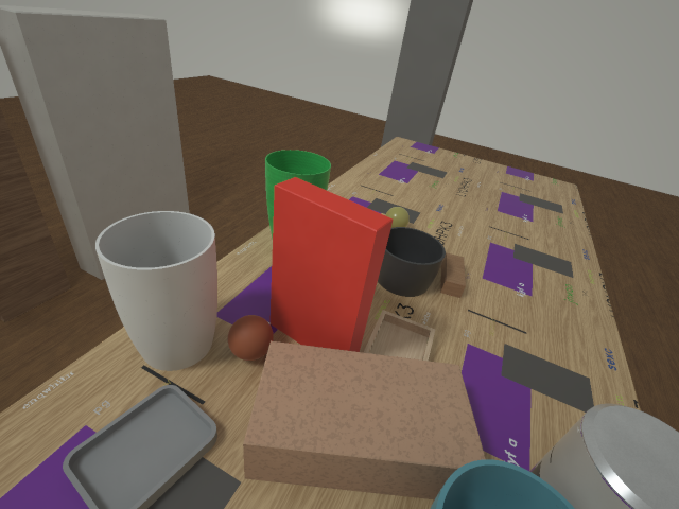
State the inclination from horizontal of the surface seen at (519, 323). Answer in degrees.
0

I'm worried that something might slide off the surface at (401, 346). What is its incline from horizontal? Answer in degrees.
0

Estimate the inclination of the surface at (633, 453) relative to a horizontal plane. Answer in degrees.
0

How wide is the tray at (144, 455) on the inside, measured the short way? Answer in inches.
2.4

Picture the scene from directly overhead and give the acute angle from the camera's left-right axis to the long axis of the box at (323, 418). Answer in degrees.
3

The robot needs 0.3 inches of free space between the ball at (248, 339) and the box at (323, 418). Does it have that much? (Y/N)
Y

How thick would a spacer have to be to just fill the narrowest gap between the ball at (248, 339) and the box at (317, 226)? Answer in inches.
0.7

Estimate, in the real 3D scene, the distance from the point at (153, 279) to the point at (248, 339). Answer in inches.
4.1

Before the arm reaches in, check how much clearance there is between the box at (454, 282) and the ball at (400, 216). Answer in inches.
3.5

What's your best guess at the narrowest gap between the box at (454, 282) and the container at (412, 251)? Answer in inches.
0.5

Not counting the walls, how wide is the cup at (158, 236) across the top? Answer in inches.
3.1

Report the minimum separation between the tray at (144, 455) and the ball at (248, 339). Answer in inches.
2.0

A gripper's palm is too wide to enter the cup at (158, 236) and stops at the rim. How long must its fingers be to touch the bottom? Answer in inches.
4.6

